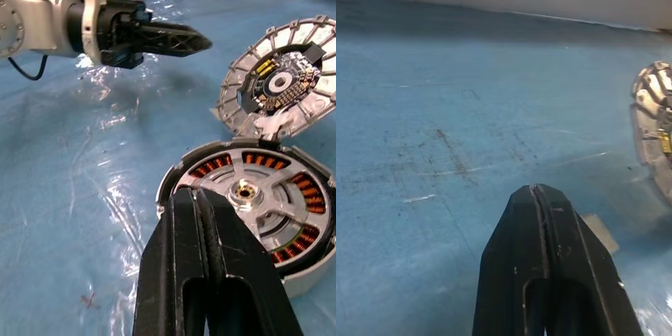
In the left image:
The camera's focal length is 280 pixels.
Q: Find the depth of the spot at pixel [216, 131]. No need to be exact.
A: 0.24 m
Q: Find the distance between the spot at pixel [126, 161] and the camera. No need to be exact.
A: 0.23 m
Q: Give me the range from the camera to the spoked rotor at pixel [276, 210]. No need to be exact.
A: 0.14 m
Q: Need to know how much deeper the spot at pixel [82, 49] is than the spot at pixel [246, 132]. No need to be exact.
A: 0.08 m
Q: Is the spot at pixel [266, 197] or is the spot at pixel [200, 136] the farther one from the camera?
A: the spot at pixel [200, 136]
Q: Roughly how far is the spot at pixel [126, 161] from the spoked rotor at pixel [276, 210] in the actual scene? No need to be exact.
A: 0.13 m
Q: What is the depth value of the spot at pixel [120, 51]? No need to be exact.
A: 0.26 m
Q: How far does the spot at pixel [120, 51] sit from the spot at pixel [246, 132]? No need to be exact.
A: 0.15 m
